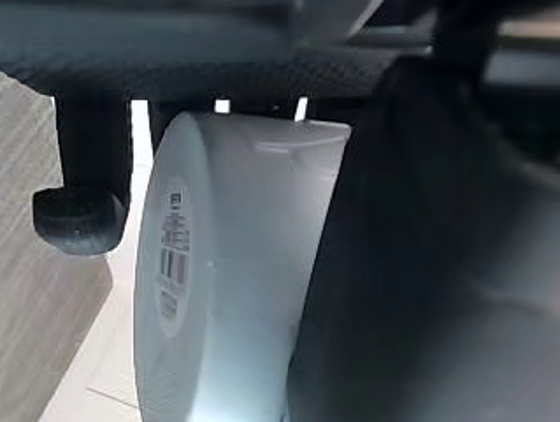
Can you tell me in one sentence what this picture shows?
It is a close-up view of a pale, rounded object with an oval barcode sticker on its end, surrounded by dark, blurry parts, with a bright surface behind.
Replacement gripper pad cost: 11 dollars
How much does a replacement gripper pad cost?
11 dollars
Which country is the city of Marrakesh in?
Marrakesh is in Morocco.
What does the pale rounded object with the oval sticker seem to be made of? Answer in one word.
Plastic
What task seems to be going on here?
The gripper seems to be reaching for or handling a pale, rounded container, though the exact task isn't clear.
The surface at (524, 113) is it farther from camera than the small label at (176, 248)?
No.
